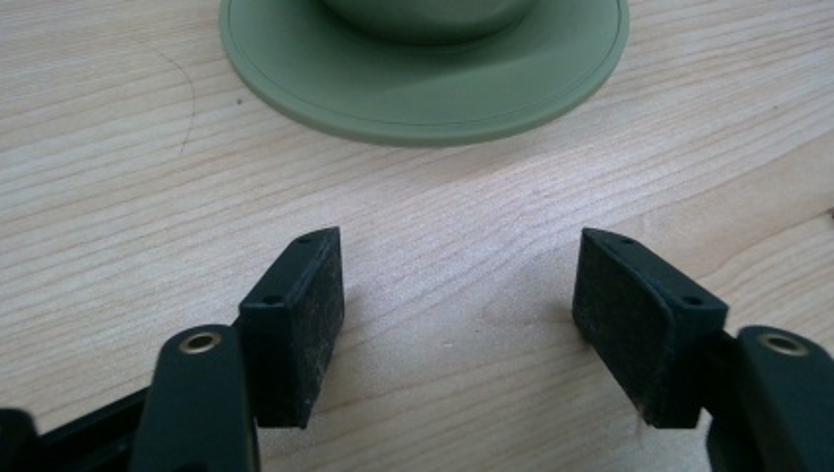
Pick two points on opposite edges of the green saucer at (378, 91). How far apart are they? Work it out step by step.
Actual size: about 12.9 cm
Opposite edges: (238, 72), (610, 72)
Apparent size = 610 - 238 = 372 px
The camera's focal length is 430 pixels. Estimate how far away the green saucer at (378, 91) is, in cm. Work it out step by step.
Distance = focal length * actual size / apparent size = 430 * 12.9 / 372 = 14.9 cm
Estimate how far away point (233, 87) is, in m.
0.149
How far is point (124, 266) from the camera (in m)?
0.114
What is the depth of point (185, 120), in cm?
14.1
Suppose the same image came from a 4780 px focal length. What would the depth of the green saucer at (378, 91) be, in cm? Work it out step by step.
Distance = focal length * actual size / apparent size = 4780 * 12.9 / 372 = 165.8 cm
